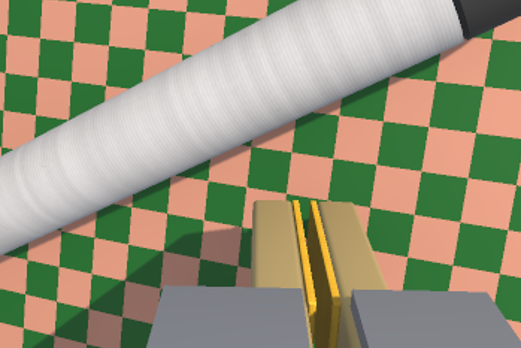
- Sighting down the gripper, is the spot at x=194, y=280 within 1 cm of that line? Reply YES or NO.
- NO
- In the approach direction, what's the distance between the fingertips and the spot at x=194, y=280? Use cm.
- About 0.8 cm, forward only.
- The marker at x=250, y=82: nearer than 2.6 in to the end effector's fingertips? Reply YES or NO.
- YES
